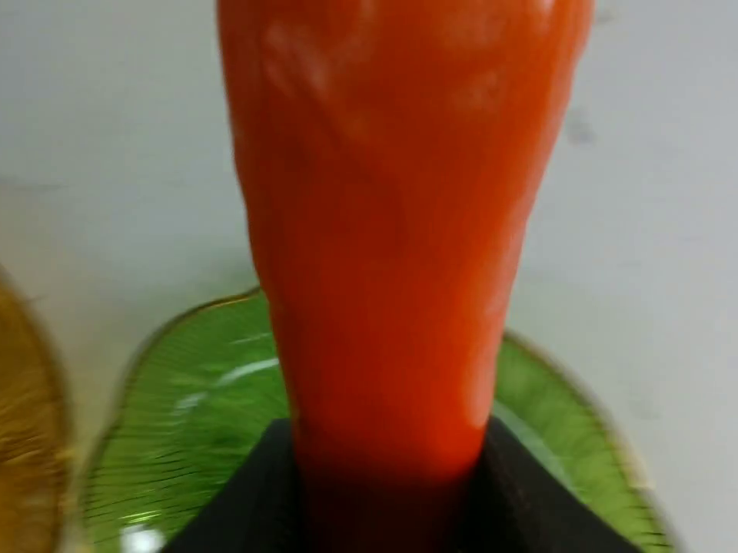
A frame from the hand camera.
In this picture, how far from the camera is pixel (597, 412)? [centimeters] 31.7 cm.
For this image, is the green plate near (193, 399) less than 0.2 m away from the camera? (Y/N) N.
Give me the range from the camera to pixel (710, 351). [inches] 12.5 in.
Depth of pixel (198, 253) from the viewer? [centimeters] 34.9 cm.
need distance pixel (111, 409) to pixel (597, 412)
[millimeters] 226 mm.
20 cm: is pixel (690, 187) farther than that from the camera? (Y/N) Y.
